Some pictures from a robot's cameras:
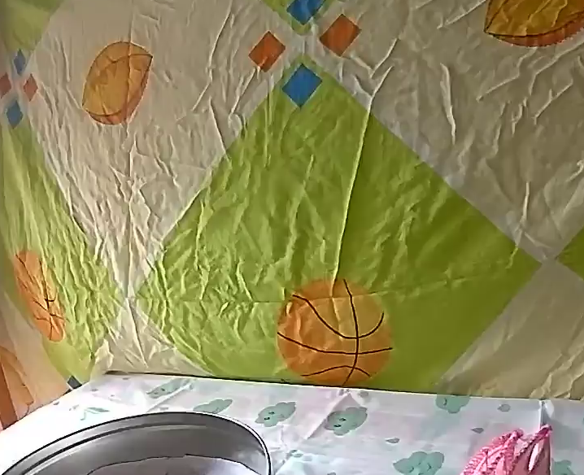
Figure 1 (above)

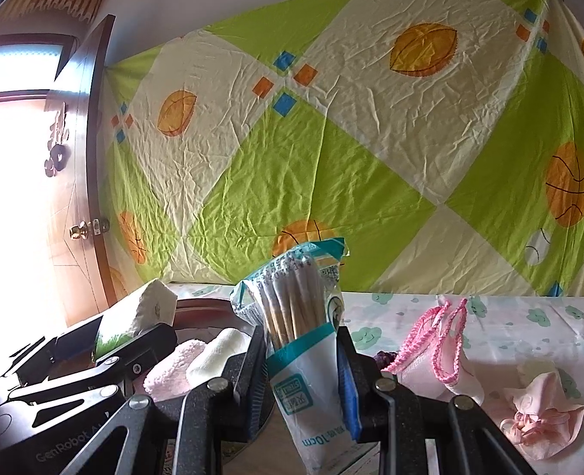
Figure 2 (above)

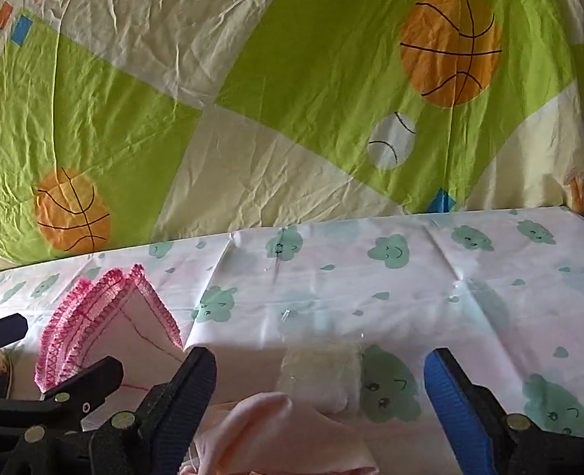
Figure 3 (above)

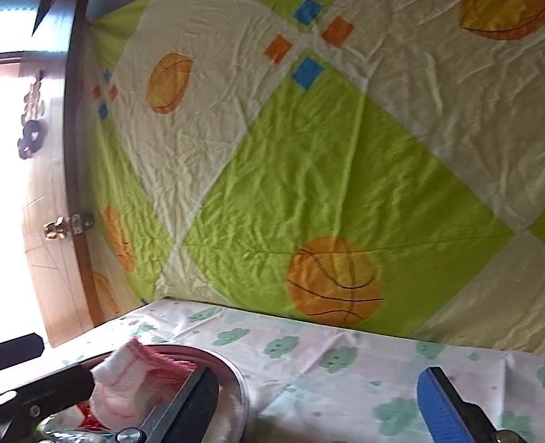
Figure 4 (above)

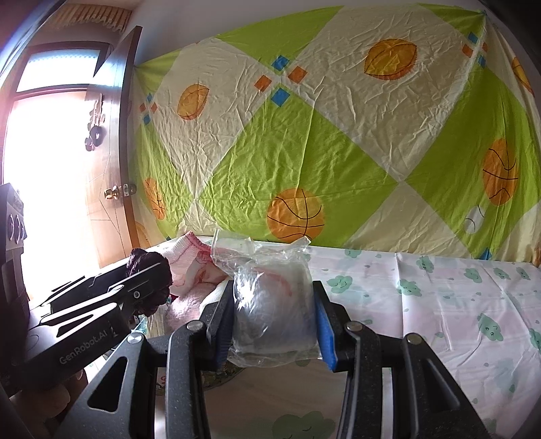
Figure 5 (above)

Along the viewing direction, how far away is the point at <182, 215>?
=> 26.3 in
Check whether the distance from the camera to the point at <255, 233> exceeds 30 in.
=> No
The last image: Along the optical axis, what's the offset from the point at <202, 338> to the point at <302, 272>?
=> 1.6 in
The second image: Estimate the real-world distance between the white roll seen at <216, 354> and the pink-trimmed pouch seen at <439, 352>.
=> 7.4 in
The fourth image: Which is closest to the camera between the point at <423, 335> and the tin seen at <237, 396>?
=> The tin seen at <237, 396>
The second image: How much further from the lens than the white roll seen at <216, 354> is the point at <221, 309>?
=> 5.3 in
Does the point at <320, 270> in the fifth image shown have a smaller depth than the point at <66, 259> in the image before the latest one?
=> Yes
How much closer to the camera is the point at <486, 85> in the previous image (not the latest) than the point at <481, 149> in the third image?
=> 3.3 in
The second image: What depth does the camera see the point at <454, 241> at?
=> 16.0 in
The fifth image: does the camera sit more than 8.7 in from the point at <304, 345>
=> No
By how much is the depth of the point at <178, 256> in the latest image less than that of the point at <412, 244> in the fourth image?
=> 4.3 in
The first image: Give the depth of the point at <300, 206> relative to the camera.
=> 22.7 in
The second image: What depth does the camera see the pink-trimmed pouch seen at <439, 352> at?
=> 6.3 in
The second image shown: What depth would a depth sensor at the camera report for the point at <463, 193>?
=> 14.8 in
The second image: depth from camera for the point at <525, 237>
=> 13.4 in
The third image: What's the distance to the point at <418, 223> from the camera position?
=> 15.2 in
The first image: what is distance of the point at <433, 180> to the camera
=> 20.0 in
